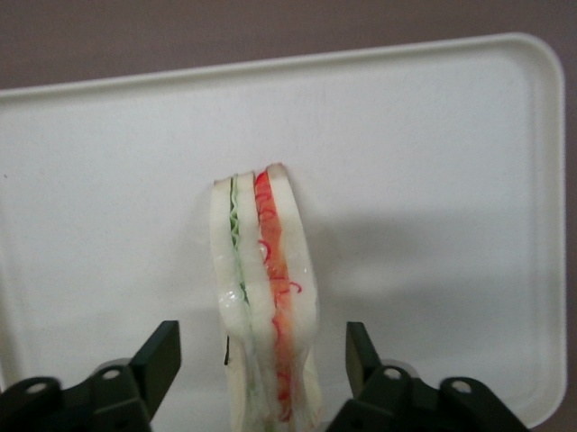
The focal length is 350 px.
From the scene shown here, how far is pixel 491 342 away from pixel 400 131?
162 millimetres

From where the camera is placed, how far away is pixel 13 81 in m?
0.215

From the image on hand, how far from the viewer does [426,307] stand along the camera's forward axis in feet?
0.789

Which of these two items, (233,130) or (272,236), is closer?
(272,236)

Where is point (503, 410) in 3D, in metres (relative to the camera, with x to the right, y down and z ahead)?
(0.056, 0.050, 0.092)

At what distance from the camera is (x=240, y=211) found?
0.645 feet

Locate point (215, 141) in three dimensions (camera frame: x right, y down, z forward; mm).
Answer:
(-48, -50, 221)

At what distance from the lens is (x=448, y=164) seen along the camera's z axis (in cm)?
22.8

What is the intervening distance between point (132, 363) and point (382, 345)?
0.176m

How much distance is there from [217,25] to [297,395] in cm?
21.2

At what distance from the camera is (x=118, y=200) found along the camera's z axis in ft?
0.734

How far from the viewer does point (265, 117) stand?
220 millimetres

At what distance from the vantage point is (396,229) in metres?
0.232

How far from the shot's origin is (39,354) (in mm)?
235

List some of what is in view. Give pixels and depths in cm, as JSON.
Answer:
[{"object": "tray", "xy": [433, 162], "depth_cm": 22.8}, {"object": "sandwich", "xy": [266, 288], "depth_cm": 16.8}]

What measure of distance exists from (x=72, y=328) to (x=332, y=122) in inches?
8.67

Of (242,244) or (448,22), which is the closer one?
(242,244)
